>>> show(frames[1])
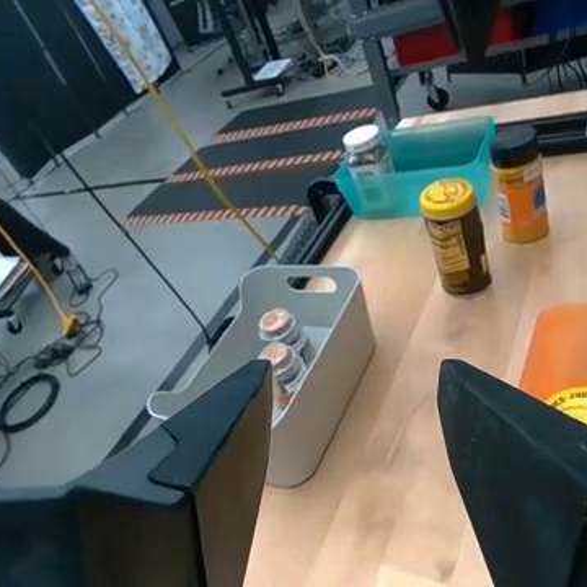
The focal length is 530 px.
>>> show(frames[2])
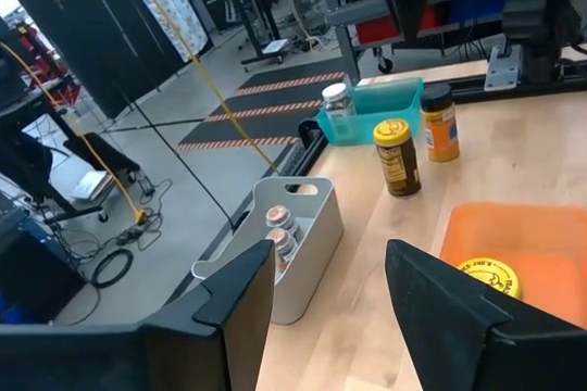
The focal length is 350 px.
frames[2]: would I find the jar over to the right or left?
right
